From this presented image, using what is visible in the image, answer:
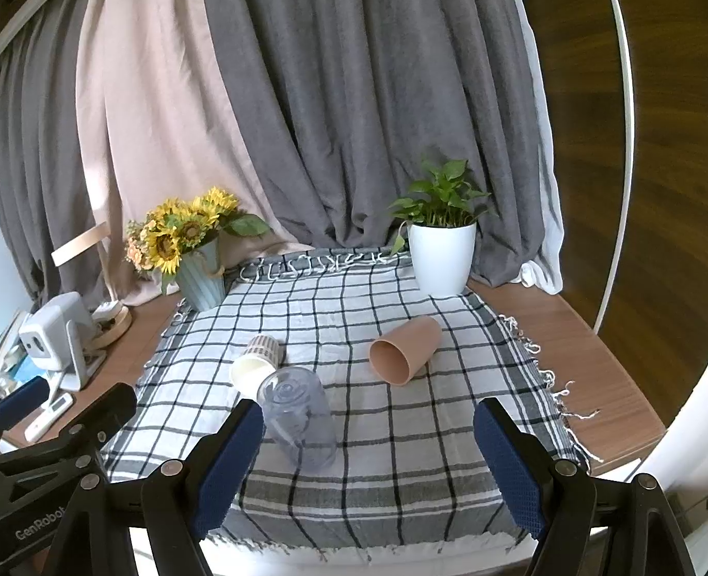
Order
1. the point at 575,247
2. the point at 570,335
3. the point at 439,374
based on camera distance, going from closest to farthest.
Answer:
the point at 439,374, the point at 570,335, the point at 575,247

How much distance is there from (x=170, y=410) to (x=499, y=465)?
512 mm

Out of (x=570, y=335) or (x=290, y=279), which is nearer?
(x=570, y=335)

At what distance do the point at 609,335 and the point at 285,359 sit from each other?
584 millimetres

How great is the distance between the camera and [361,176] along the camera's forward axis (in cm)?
66.5

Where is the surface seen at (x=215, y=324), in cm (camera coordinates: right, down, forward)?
(-30.6, 7.5, 65.3)

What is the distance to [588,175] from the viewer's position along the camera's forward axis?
1.454ft

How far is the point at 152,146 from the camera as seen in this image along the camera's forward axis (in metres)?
0.629

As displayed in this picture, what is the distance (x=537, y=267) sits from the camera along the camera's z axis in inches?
25.02

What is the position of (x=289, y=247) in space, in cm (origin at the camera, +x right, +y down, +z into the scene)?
(-17.6, -11.2, 85.0)

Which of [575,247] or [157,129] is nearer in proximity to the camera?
[575,247]

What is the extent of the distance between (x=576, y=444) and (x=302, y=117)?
76.9 centimetres

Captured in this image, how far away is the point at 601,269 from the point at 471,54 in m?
0.476

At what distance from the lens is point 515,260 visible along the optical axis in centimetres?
62.1

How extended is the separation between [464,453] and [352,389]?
0.609ft

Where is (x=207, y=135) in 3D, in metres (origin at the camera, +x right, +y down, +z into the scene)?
(-0.348, -0.369, 0.639)

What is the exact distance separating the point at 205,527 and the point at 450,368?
1.454 feet

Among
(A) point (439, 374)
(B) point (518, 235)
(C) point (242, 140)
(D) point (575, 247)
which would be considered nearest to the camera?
(A) point (439, 374)

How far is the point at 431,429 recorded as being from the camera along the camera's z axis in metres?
0.362

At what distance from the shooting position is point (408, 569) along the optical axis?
0.345 m

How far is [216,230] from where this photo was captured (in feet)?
2.254

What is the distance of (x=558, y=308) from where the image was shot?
0.562 metres

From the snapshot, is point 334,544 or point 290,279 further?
point 290,279
